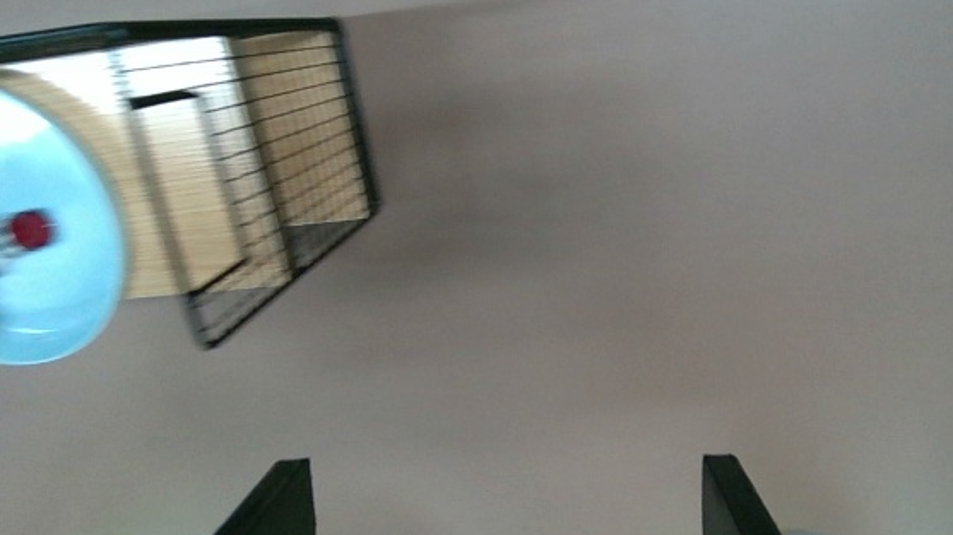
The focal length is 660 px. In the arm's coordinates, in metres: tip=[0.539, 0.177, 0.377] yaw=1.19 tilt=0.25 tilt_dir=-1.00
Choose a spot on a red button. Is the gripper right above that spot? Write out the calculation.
Red button: pixel (31, 229)
Going straight down, the gripper lands at: (603, 155)
Error right in the picture ≈ -0.345 m
Error up in the picture ≈ -0.018 m
Picture right, in the arm's axes = (cos(yaw), sin(yaw)) = (cos(1.19), sin(1.19)) = (0.372, 0.928)
Picture up, in the arm's axes = (-sin(yaw), cos(yaw)) = (-0.928, 0.372)
Move = error right × picture right + error up × picture up = -0.345 × (0.372, 0.928) + (-0.018) × (-0.928, 0.372) = (-0.112, -0.327) m
Target = tip + move = (0.539, 0.177) + (-0.112, -0.327) = (0.427, -0.150) m
Distance to move = √((-0.112)² + (-0.327)²) = 0.346 m
Lined up (within 0.02 m)? 0.346 ≥ 0.02, so no
